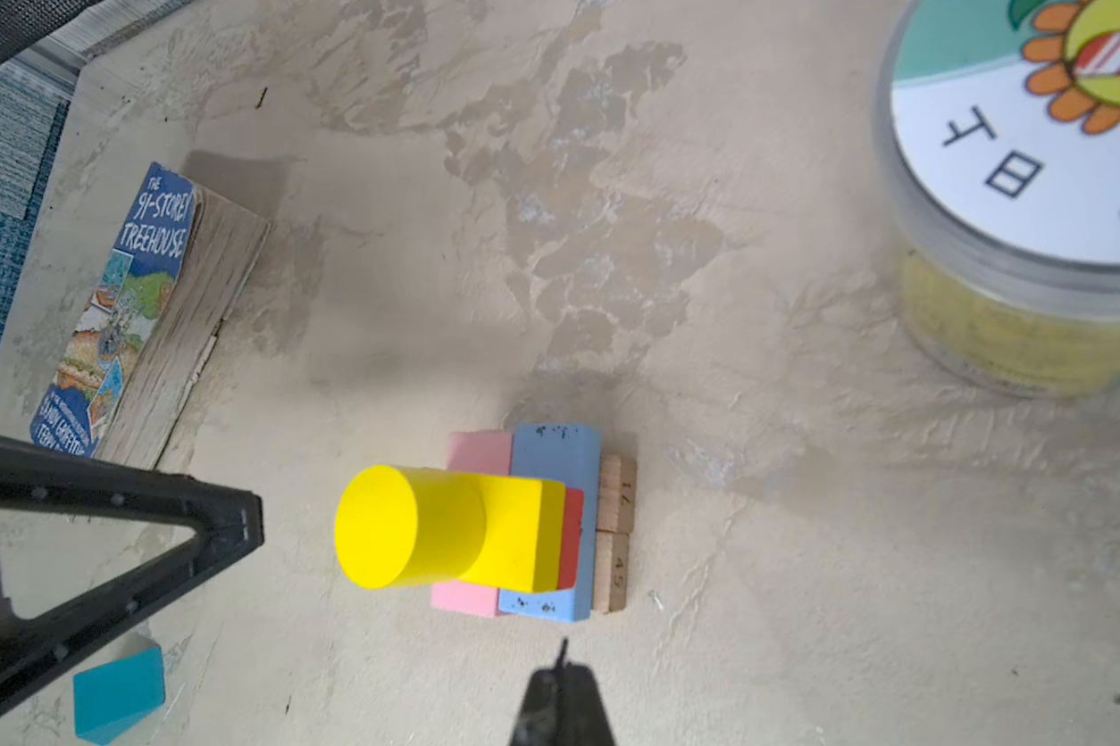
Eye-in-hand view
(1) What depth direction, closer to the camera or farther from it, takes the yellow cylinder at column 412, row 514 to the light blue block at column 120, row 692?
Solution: farther
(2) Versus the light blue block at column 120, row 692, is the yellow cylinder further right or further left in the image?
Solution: right
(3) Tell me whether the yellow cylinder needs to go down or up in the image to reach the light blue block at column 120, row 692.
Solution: down
